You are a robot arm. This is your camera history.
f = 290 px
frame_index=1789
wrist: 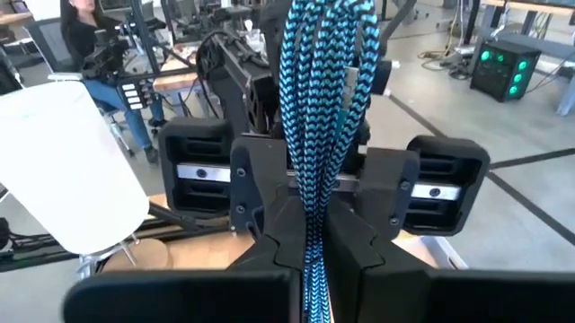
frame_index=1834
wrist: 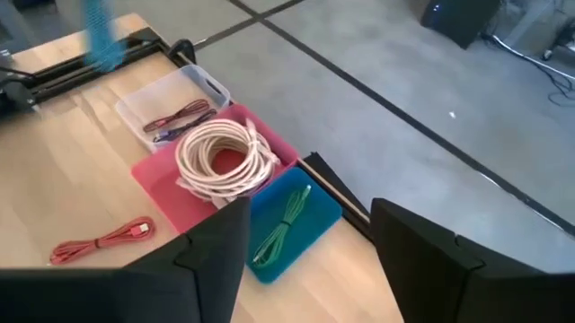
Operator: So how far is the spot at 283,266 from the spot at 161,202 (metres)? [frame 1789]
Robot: Roughly 0.82 m
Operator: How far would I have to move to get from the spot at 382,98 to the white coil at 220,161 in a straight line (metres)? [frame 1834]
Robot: Roughly 1.67 m
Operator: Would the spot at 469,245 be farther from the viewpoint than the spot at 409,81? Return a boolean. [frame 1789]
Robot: False
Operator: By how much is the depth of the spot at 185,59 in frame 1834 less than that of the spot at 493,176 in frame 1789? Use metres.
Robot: 1.32 m
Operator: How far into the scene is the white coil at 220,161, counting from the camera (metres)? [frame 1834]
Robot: Roughly 0.59 m
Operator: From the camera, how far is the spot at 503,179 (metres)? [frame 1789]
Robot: Roughly 2.03 m
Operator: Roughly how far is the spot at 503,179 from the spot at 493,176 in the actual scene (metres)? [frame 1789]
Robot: Roughly 0.06 m
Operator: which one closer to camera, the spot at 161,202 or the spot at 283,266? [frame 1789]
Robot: The spot at 283,266
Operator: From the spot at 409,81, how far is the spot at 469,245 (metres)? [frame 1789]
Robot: Roughly 2.61 m
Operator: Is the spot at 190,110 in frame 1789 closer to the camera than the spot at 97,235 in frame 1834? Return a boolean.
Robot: False
